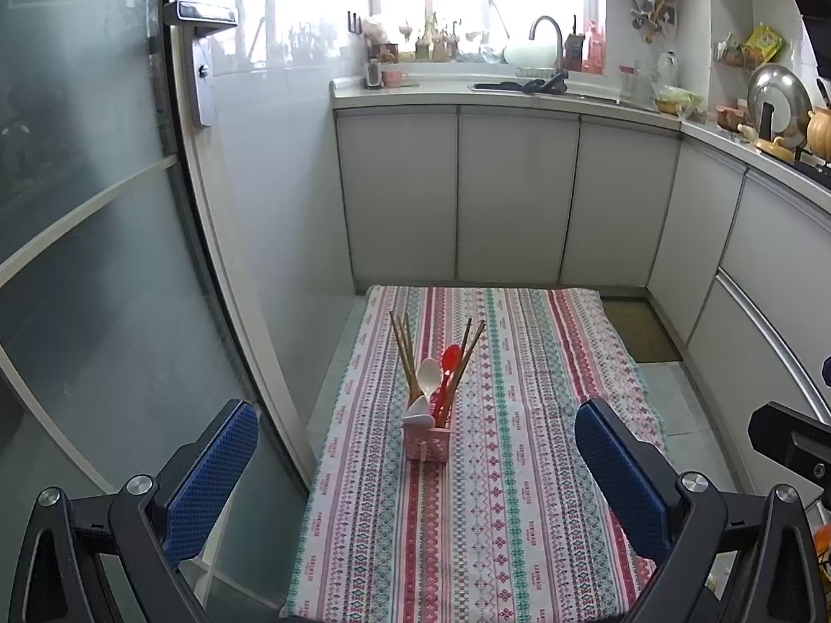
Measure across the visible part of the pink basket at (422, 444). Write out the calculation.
True size ≈ 7.0 cm
Edges: (403, 443), (449, 446)
Size in the image = √((449 − 403)² + (446 − 443)²) = 46 px
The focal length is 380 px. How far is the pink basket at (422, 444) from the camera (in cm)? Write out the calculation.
Depth = focal length × true size ÷ size in the image = 380 × 7.0 ÷ 46 = 57.8 cm
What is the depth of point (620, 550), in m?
0.415
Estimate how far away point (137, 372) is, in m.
0.285
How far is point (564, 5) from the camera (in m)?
1.351
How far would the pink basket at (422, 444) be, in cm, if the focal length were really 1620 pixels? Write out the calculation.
Depth = focal length × true size ÷ size in the image = 1620 × 7.0 ÷ 46 = 246.5 cm
